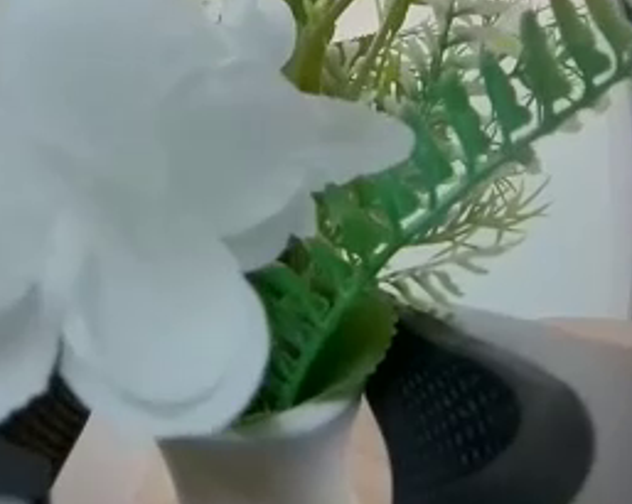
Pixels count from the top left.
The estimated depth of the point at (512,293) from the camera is 31 in.
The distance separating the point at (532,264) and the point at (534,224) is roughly 3 in.
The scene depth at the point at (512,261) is 31 in.
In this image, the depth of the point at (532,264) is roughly 30 in.
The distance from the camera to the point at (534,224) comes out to 29 in.
